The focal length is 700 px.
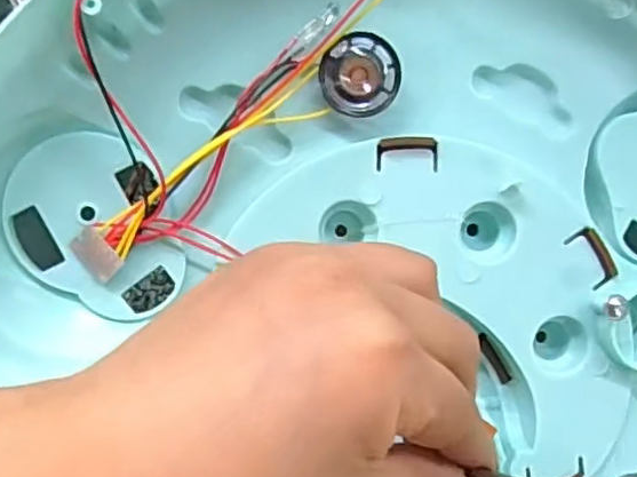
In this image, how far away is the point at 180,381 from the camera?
15.5cm

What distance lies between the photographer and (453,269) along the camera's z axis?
252 millimetres

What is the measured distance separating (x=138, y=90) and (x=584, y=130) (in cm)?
16.0

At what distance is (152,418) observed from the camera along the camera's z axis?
0.15 metres

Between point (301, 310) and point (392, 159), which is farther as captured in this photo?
point (392, 159)

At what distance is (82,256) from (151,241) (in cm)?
2.3

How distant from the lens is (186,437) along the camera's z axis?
14.6 cm

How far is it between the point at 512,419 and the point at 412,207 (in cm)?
9.4

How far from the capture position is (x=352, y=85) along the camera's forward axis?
0.24 meters

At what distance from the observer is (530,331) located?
10.12 inches

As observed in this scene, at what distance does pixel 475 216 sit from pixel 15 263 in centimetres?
16.4

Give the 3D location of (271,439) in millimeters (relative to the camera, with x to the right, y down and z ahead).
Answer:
(-10, 42, 145)

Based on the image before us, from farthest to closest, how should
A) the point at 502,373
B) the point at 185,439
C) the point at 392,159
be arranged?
the point at 502,373 → the point at 392,159 → the point at 185,439

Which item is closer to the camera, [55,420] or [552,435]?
[55,420]

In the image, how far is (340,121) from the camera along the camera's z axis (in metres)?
0.25

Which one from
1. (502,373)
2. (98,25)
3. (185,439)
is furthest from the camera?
(502,373)

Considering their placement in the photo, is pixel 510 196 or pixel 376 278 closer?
pixel 376 278

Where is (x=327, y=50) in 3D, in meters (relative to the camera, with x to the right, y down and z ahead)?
(0.003, -0.063, 0.238)

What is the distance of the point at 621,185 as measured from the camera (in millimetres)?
262

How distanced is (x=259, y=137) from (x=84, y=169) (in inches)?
2.36

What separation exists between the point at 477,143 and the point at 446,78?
26mm

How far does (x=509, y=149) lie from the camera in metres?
0.26

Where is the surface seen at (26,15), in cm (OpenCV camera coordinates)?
(-8.4, -6.4, 20.3)
